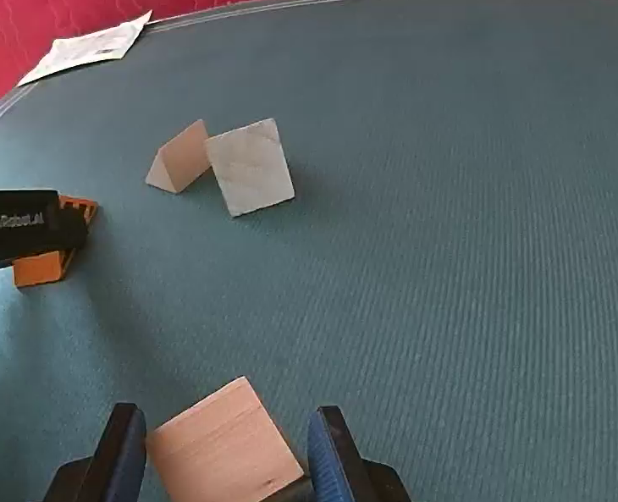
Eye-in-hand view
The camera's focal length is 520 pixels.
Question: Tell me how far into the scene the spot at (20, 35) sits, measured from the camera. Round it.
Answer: The depth is 60 cm.

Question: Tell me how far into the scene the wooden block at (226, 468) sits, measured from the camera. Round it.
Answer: The depth is 11 cm.

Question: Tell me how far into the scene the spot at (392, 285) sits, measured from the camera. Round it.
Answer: The depth is 18 cm.

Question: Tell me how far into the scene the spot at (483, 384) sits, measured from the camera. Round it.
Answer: The depth is 15 cm.

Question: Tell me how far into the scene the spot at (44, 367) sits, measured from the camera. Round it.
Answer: The depth is 18 cm.

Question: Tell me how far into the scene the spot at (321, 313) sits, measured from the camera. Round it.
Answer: The depth is 18 cm.

